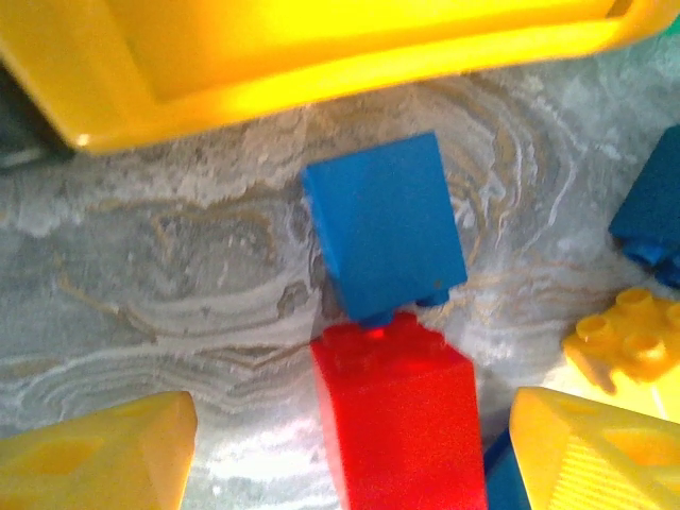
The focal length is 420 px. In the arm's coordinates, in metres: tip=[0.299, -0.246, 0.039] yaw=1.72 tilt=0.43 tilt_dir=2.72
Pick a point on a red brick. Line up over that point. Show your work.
Red brick: at (393, 420)
Where the gripper would land: (351, 412)
Error right in the picture ~ 0.008 m
Error up in the picture ~ 0.000 m
Picture right, in the arm's axes = (cos(yaw), sin(yaw)) = (cos(1.72), sin(1.72)) = (-0.149, 0.989)
Picture up, in the arm's axes = (-sin(yaw), cos(yaw)) = (-0.989, -0.149)
Move = error right * picture right + error up * picture up = 0.008 * (-0.149, 0.989) + 0.000 * (-0.989, -0.149) = (-0.001, 0.008) m
Target = tip + move = (0.299, -0.246) + (-0.001, 0.008) = (0.298, -0.238) m
Distance to move = sqrt((-0.001)**2 + 0.008**2) = 0.008 m
Already lined up (within 0.02 m)? 0.008 < 0.02, so yes
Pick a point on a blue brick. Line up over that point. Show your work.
Blue brick: at (384, 228)
Where the gripper would land: (351, 412)
Error right in the picture ~ 0.009 m
Error up in the picture ~ 0.041 m
Picture right, in the arm's axes = (cos(yaw), sin(yaw)) = (cos(1.72), sin(1.72)) = (-0.149, 0.989)
Picture up, in the arm's axes = (-sin(yaw), cos(yaw)) = (-0.989, -0.149)
Move = error right * picture right + error up * picture up = 0.009 * (-0.149, 0.989) + 0.041 * (-0.989, -0.149) = (-0.042, 0.003) m
Target = tip + move = (0.299, -0.246) + (-0.042, 0.003) = (0.257, -0.243) m
Distance to move = sqrt((-0.042)**2 + 0.003**2) = 0.042 m
Already lined up (within 0.02 m)? 0.042 >= 0.02, so no
